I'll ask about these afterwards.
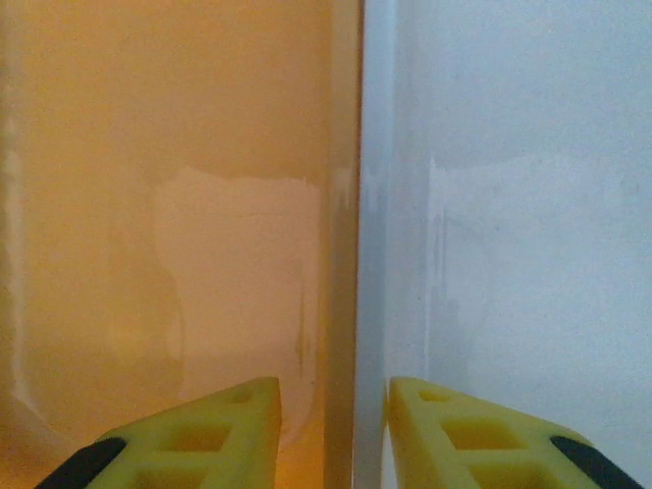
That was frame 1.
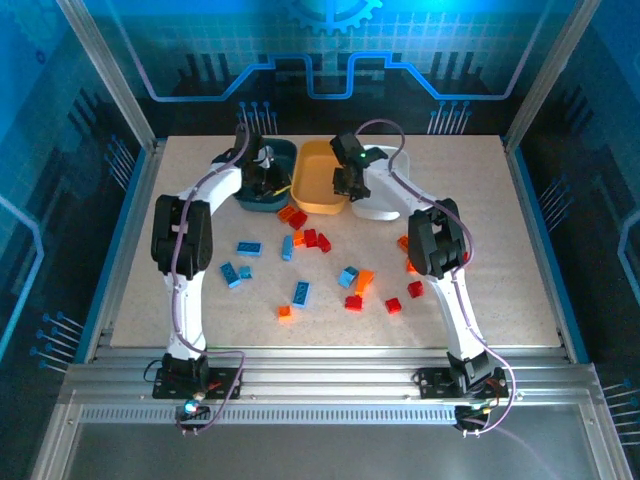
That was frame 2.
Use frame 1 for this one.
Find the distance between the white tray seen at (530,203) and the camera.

I'd say 5.2 in.

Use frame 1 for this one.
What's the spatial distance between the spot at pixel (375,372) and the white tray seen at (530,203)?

Looks like 3.2 in.

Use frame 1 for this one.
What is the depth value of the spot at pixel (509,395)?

5.4 in.

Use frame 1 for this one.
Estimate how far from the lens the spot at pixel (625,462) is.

Approximately 5.2 in.

